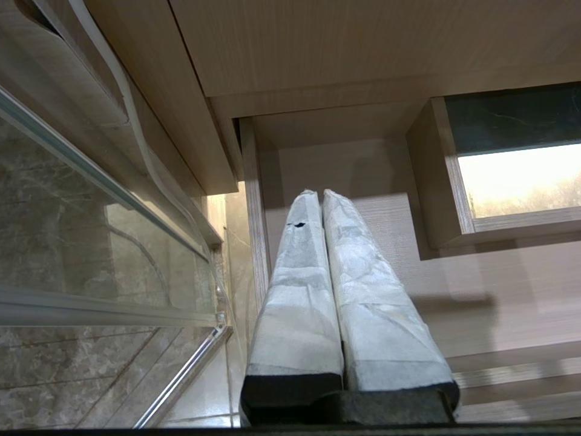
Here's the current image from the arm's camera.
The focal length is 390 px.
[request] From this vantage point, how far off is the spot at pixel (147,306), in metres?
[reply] 0.422 metres
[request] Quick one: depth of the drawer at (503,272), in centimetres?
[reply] 59.5 centimetres
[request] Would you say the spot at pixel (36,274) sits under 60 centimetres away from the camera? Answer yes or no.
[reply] Yes
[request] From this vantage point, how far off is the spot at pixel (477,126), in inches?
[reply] 27.4 inches
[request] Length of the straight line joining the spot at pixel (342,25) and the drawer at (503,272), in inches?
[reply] 17.8 inches
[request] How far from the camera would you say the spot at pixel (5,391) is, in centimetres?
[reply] 73.0 centimetres
